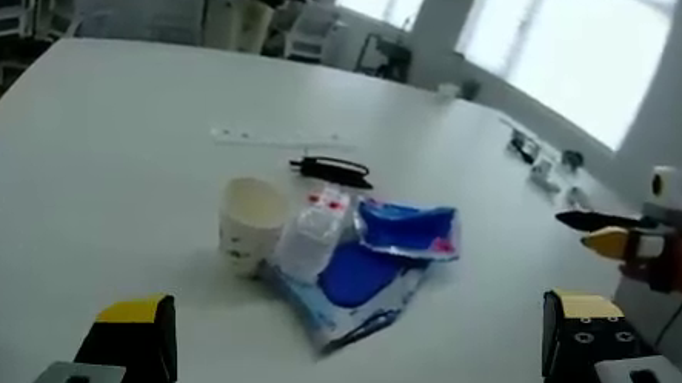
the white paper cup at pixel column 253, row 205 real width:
5.5 centimeters
